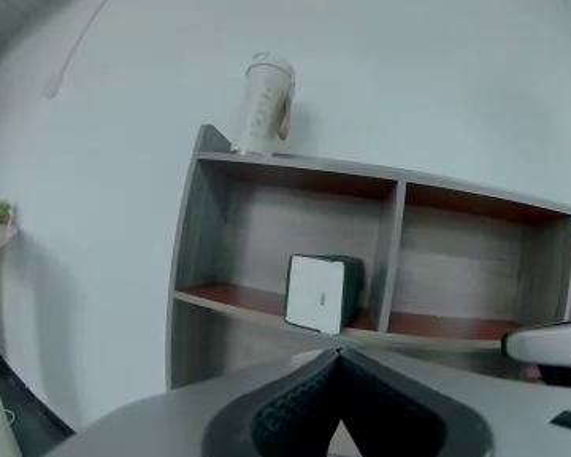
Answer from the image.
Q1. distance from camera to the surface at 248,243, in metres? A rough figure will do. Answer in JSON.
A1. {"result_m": 0.47}

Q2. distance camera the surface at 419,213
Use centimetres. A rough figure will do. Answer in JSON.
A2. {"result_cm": 40}

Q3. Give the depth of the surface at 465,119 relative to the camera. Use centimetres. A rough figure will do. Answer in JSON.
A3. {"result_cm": 38}

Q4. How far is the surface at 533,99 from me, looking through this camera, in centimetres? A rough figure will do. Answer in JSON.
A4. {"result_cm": 34}

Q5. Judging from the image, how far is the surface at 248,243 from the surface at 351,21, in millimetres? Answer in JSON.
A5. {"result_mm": 580}

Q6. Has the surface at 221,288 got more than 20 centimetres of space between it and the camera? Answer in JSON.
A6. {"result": true}

